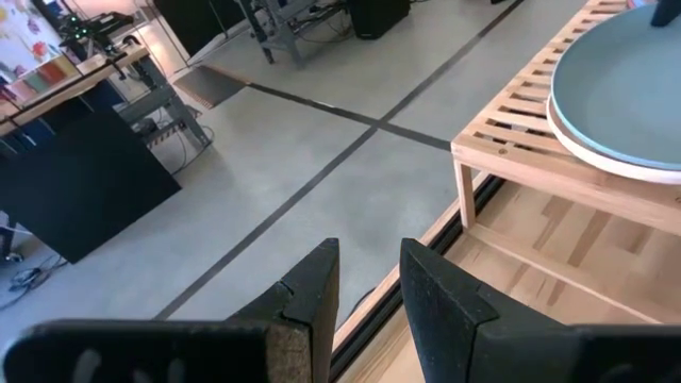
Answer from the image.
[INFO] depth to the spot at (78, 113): 2.45 m
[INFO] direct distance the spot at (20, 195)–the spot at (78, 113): 0.73 m
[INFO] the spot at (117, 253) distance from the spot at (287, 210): 1.22 m
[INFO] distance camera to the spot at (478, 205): 0.51 m
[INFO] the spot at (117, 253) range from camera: 2.25 m
